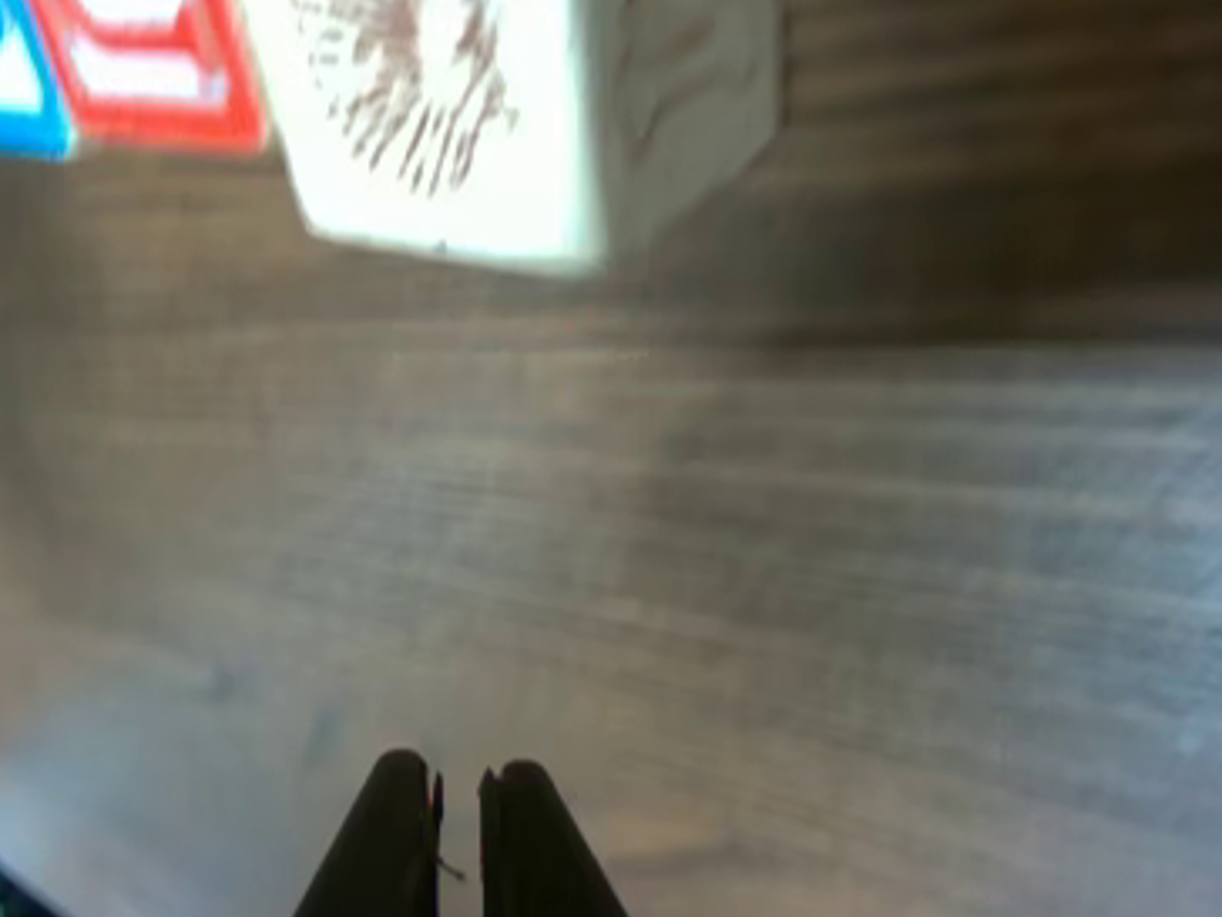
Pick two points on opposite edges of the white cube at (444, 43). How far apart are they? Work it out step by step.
Actual span ≈ 4.1 cm
Endpoints: (256, 43), (780, 43)
Span in pixels = 780 - 256 = 524 px
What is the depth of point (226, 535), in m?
0.205
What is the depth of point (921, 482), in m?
0.102
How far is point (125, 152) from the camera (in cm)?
15.9
